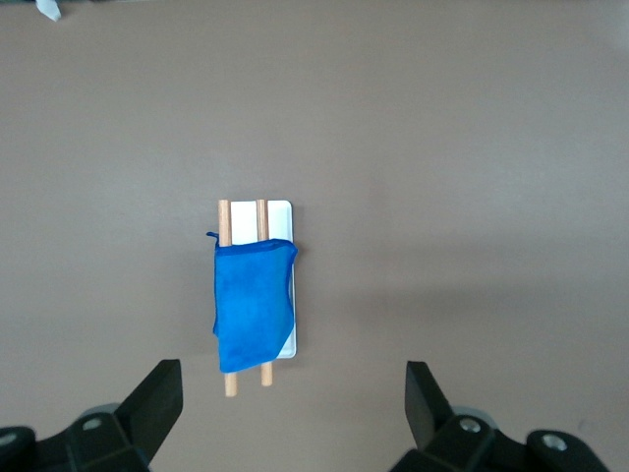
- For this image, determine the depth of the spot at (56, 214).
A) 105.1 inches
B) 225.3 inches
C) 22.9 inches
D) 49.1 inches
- C) 22.9 inches
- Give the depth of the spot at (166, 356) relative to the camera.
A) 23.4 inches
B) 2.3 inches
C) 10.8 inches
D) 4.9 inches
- A) 23.4 inches
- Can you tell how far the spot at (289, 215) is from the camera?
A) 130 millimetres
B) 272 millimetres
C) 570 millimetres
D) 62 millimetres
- C) 570 millimetres
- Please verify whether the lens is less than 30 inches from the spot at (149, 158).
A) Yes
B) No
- A) Yes
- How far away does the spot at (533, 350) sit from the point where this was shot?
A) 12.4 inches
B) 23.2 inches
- B) 23.2 inches
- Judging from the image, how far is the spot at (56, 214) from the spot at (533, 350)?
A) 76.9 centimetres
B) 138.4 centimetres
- A) 76.9 centimetres
